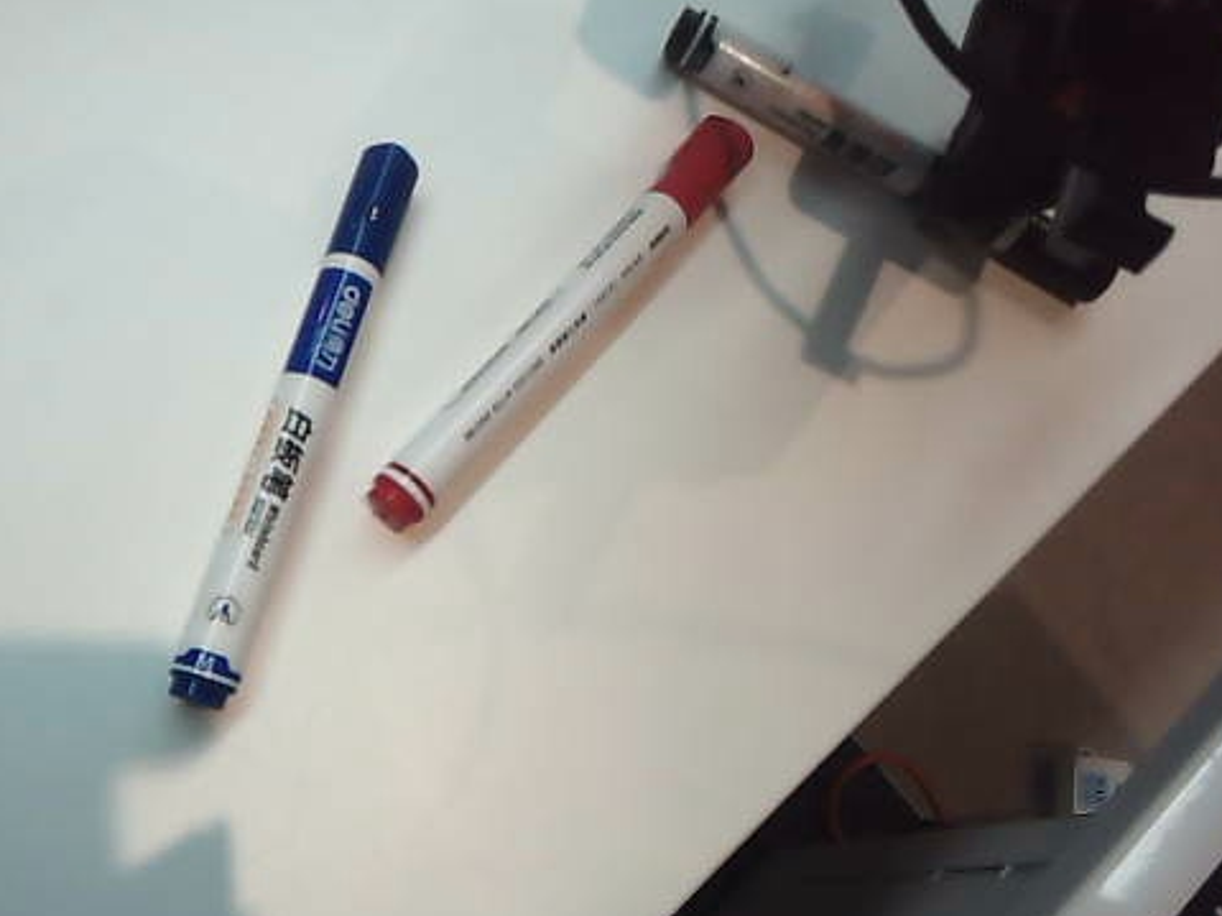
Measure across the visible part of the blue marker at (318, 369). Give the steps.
Physical span ≈ 14.4 cm
Endpoints: (195, 702), (401, 149)
Span in pixels = sqrt((401 - 195)^2 + (702 - 149)^2) = 590 px
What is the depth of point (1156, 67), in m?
0.245
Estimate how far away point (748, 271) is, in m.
0.320
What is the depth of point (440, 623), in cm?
28.4
